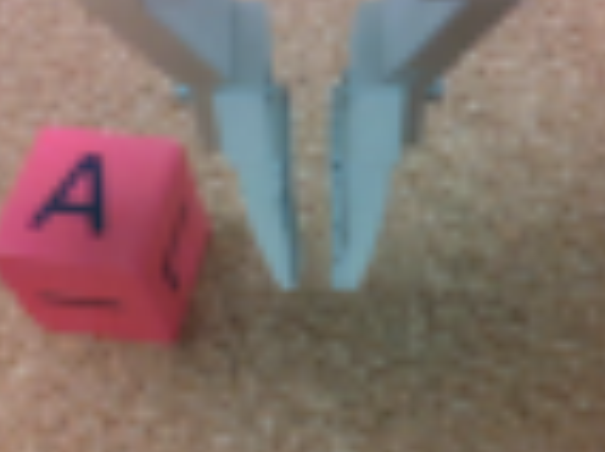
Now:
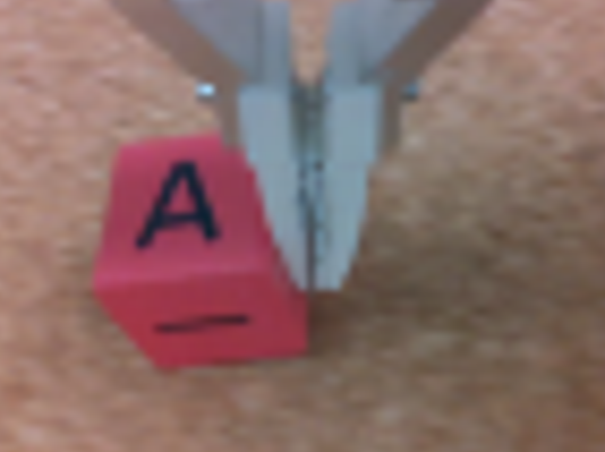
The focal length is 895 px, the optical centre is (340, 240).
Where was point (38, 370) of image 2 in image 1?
out of view
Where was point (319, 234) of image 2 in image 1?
moved
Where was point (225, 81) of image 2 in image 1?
moved
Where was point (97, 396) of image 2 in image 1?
out of view
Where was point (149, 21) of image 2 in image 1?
moved
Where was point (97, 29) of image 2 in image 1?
out of view
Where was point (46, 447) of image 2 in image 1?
out of view
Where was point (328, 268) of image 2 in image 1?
moved
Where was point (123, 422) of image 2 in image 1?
out of view
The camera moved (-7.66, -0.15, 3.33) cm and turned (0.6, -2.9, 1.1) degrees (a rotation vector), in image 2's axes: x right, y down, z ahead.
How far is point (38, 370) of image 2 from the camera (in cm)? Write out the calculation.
In image 1: out of view, so can't triangulate
Depth by eye ≈ 20.0 cm
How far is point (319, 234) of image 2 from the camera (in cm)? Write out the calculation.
In image 1: it moved, so can't triangulate
Depth by eye ≈ 18.0 cm
